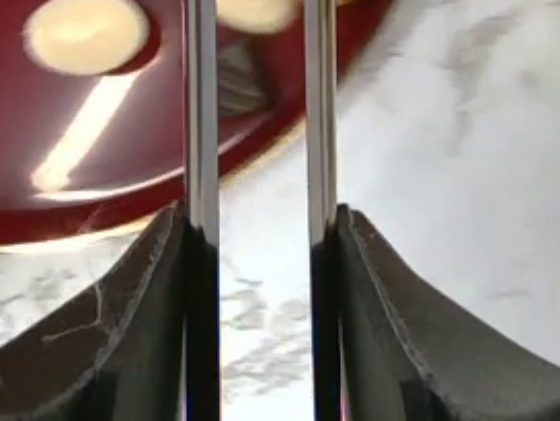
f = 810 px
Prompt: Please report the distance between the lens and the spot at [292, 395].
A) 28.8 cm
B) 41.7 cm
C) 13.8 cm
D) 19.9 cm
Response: A)

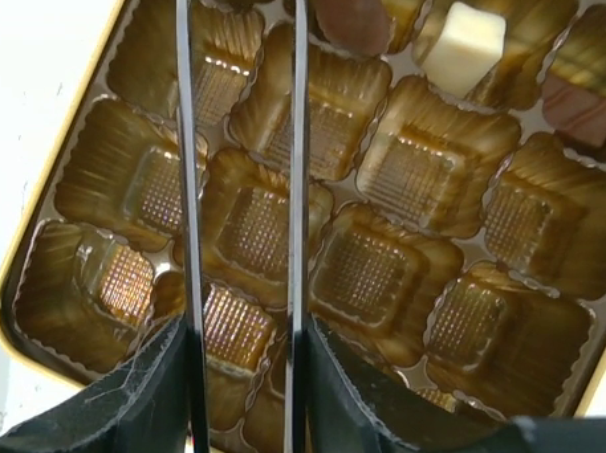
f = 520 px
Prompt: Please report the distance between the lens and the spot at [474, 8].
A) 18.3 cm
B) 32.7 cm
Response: A)

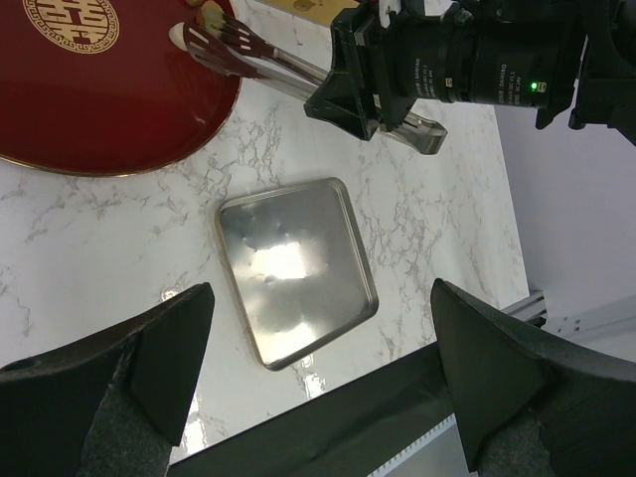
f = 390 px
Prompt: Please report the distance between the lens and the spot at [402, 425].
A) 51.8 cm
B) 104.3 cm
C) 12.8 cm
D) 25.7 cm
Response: A)

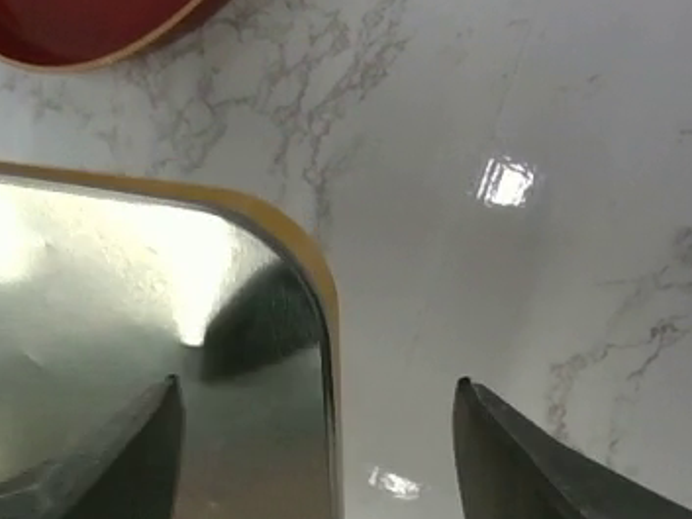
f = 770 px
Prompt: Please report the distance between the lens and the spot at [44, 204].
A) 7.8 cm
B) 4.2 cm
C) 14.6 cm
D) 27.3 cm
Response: C)

